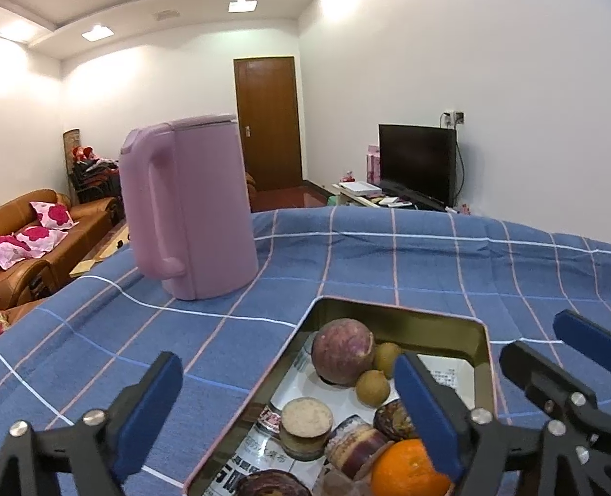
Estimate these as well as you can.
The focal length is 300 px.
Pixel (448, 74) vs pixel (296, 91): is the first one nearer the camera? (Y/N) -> Y.
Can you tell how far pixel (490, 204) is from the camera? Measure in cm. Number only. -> 138
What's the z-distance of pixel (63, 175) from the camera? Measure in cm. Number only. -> 300
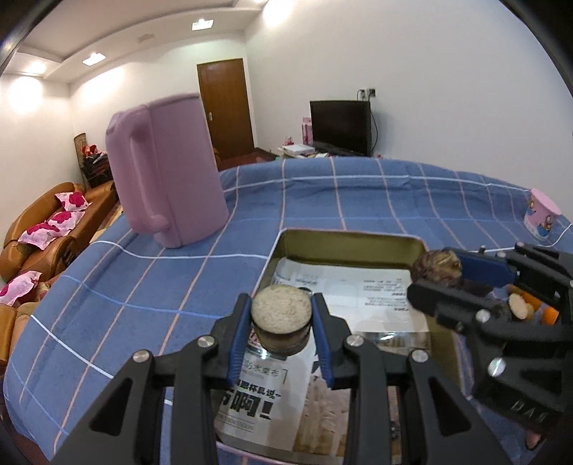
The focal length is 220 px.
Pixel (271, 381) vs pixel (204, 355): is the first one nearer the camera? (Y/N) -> N.
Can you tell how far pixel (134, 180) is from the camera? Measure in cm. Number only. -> 20
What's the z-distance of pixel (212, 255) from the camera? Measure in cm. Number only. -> 27
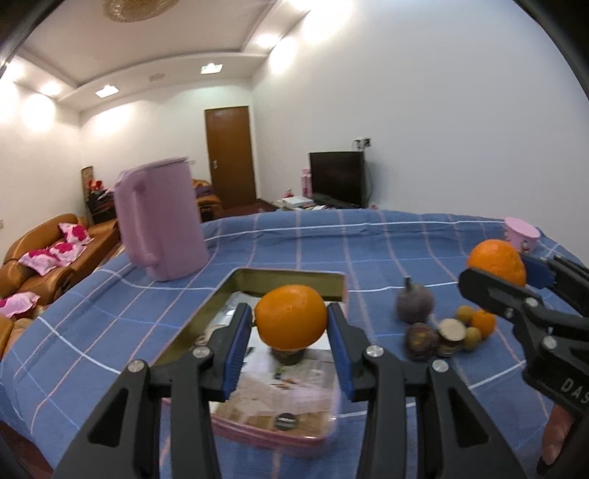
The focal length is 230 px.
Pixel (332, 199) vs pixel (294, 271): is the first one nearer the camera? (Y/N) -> N.
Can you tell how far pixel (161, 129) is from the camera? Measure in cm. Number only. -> 319
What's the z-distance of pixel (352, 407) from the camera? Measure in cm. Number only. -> 15
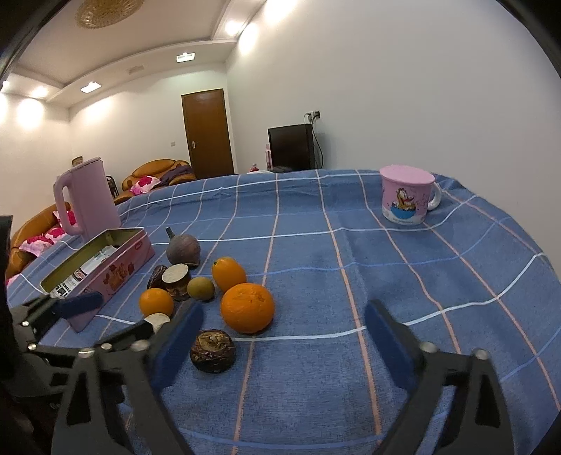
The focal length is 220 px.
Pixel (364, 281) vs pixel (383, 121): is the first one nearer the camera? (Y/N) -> Y.
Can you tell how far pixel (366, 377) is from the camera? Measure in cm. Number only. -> 12
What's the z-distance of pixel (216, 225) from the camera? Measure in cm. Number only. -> 39
